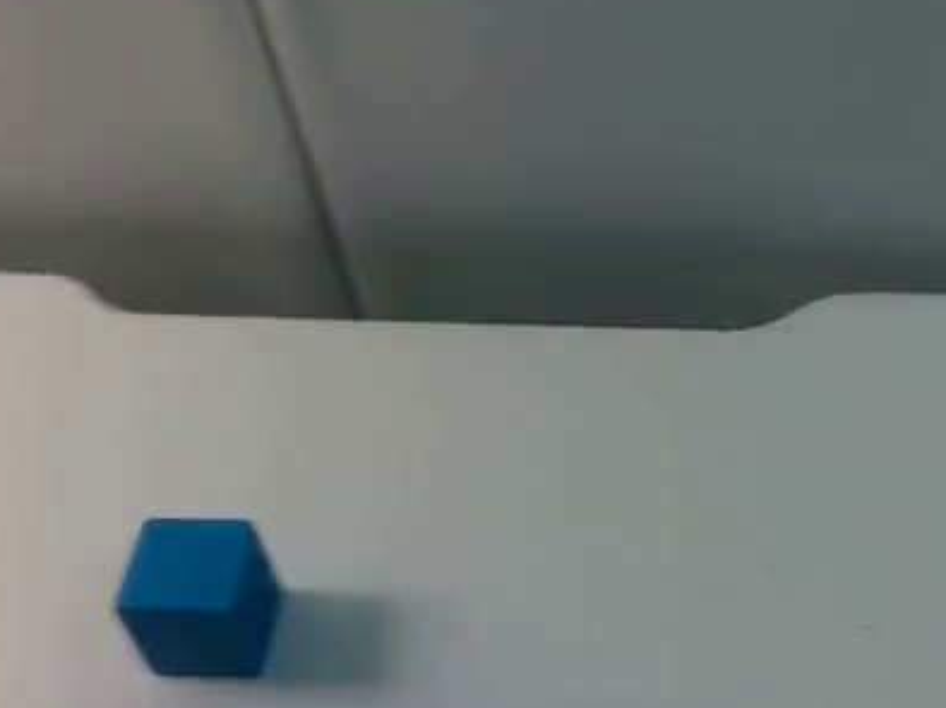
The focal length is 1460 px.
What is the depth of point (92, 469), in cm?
71.6
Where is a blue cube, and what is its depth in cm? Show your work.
Location: (200, 596)
Edge pixels: (119, 595), (279, 600)
Size in pixels = sqrt((279 - 119)**2 + (600 - 595)**2) = 160 px
Real size ~ 7.0 cm
Depth = focal length * real size / size in pixels = 1460 * 7.0 / 160 = 63.9 cm
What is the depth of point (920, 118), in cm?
68.0
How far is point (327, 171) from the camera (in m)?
0.800
